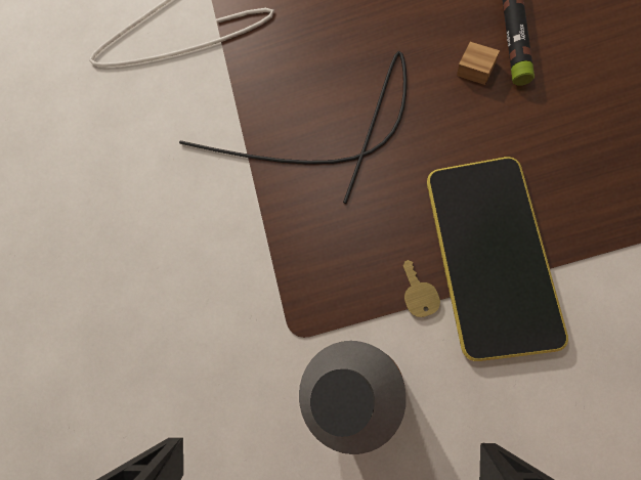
So how far is the surface at (572, 192) from the key seen at (420, 294)? (Unit: millimeters)
approximately 151 mm
So how far away from us is the bottle seen at (352, 397) in this picture? (Unit: millimeters)
approximately 207 mm
distance from the block seen at (477, 62) to the marker seen at (518, 39)? (Unit: millimeters)
approximately 41 mm
Checking: how far is the marker seen at (518, 39) from my camera right now? (Unit: millimeters)
approximately 386 mm
Check: the phone seen at (495, 261) nearer than 500 mm to camera?
yes
In three-dimensional space, how far apart are the bottle seen at (352, 397) and the phone seen at (495, 261)? (Unit: millimeters)
approximately 196 mm
So is the block seen at (477, 62) further from the camera than 290 mm, would you say?
yes
Guess how far the surface at (122, 122) is from the lens. (Unit: millimeters)
approximately 459 mm
